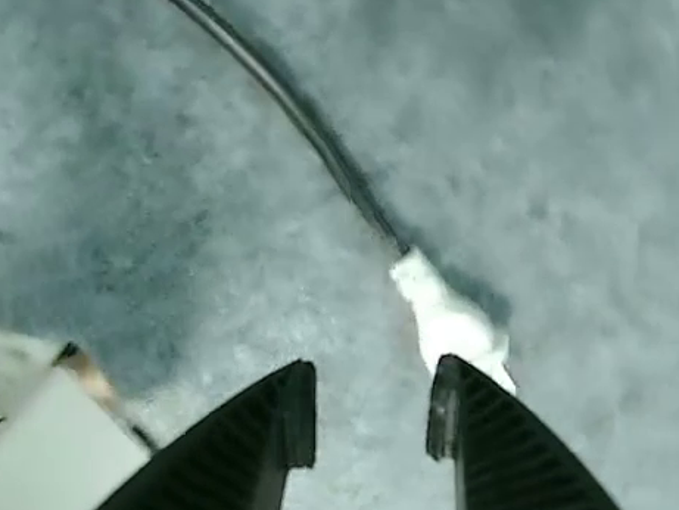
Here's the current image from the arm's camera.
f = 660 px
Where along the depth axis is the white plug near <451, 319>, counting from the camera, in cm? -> 18.8
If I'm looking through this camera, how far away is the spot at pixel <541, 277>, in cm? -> 18.2
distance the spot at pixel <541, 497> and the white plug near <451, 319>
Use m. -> 0.101
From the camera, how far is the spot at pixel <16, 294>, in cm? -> 20.0
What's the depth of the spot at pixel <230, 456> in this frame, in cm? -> 9.9
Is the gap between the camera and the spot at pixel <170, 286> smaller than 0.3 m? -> Yes.
